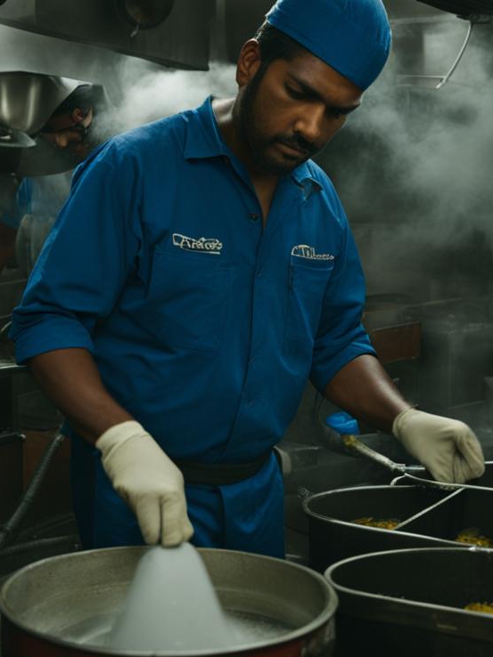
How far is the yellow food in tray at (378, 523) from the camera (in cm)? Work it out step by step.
Edge pixels: (352, 521), (398, 525)
True size ≈ 8.5 cm
Size in the image = √((398 − 352)² + (525 − 521)²) = 46 px
Focal length ≈ 1030 px
Depth = focal length × true size ÷ size in the image = 1030 × 8.5 ÷ 46 = 190.3 cm
